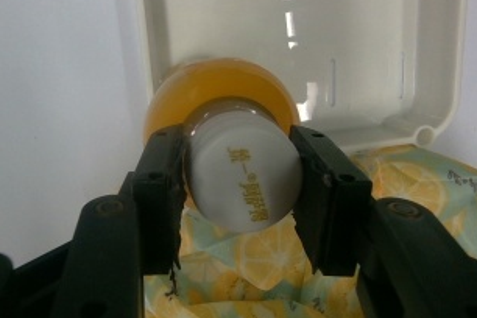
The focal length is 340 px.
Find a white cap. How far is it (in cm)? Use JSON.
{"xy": [242, 158], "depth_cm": 8.9}
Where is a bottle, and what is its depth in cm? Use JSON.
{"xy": [222, 95], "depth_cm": 12.6}
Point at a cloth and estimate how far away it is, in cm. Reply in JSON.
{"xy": [223, 298], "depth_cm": 26.9}
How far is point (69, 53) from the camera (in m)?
0.23
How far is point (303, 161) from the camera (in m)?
0.09
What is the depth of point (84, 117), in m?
0.24
